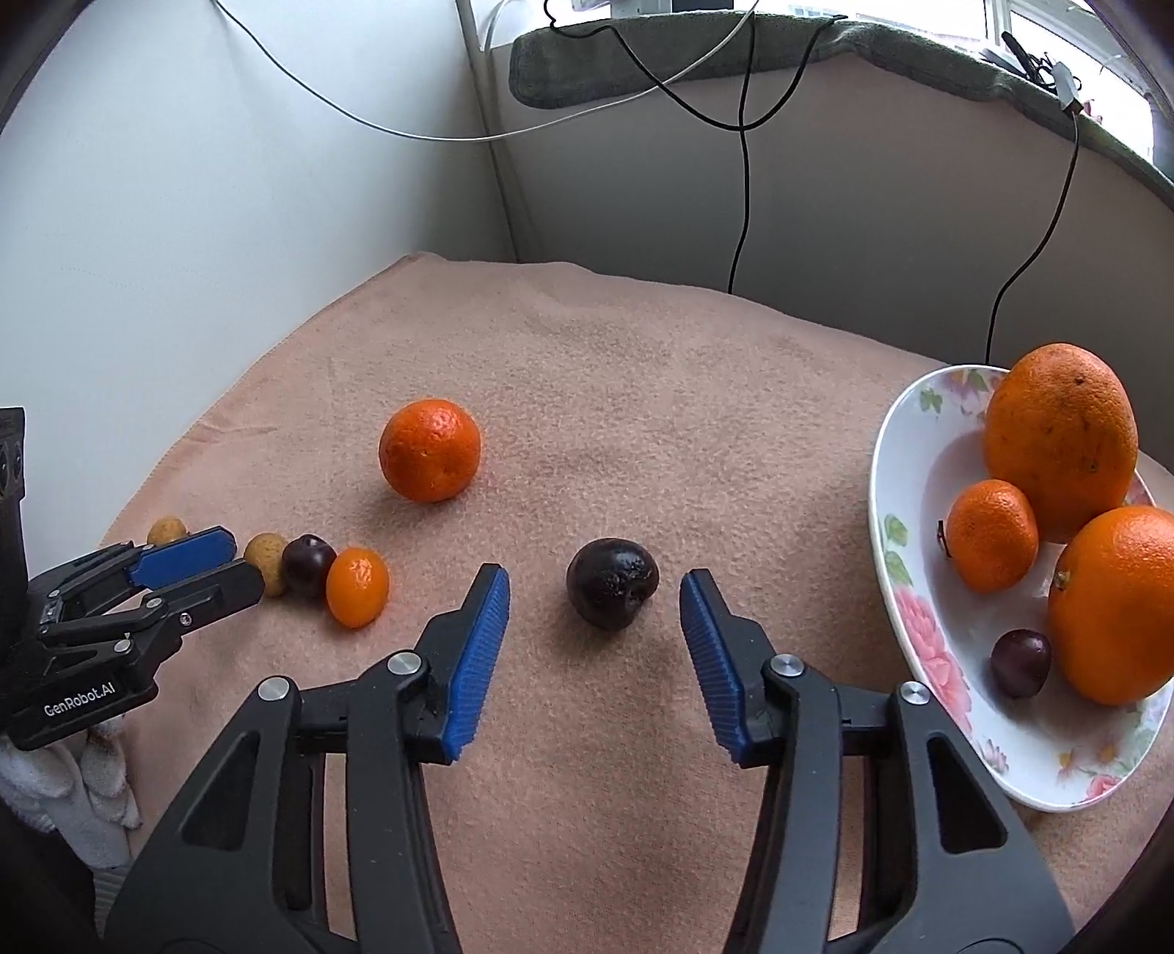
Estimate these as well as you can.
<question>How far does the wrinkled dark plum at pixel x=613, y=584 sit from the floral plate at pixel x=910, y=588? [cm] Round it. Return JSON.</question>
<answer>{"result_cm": 8}</answer>
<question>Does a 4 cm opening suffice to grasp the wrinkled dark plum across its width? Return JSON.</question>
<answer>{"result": true}</answer>
